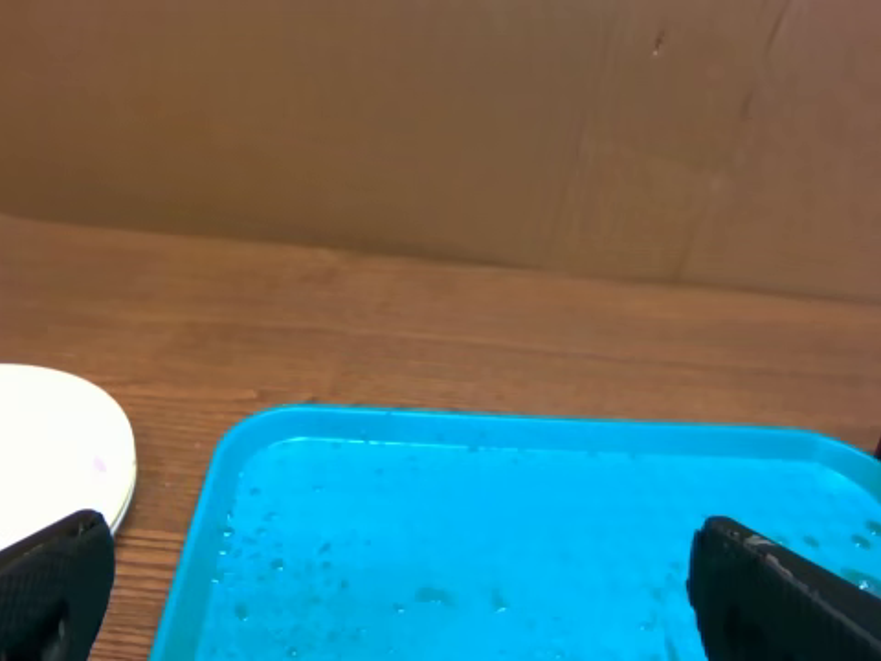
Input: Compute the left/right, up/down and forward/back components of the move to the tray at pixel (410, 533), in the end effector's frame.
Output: 0.2 inches right, 5.9 inches down, 6.1 inches forward
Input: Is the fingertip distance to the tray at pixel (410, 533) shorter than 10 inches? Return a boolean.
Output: True
